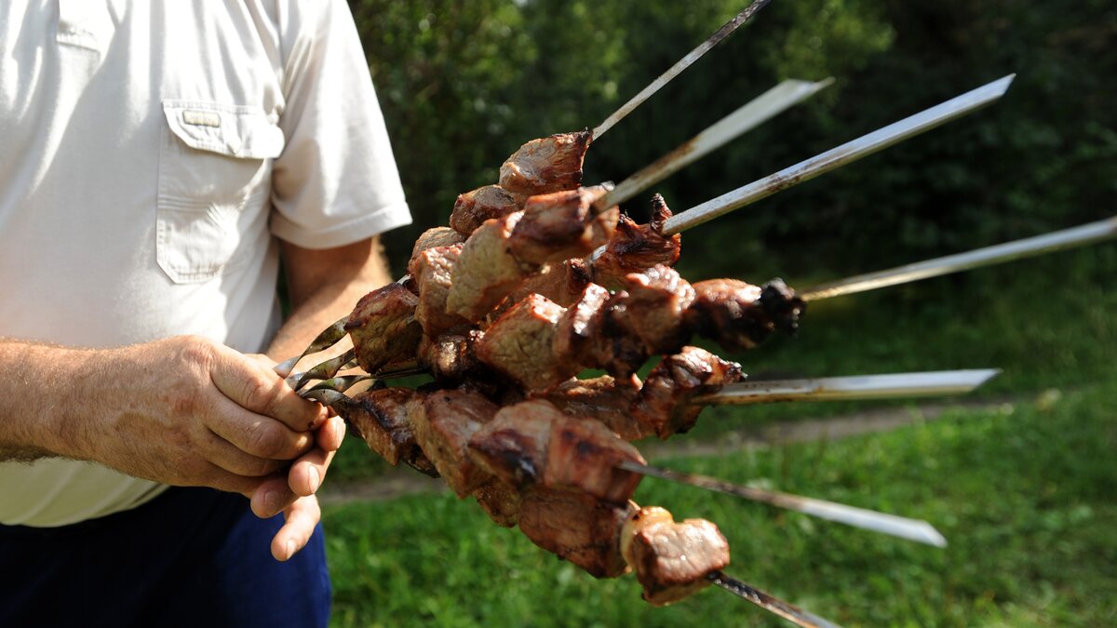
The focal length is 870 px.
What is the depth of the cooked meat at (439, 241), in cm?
59.7
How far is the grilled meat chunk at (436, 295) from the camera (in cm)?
52.4
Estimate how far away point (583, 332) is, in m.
0.463
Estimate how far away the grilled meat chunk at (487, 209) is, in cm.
57.5
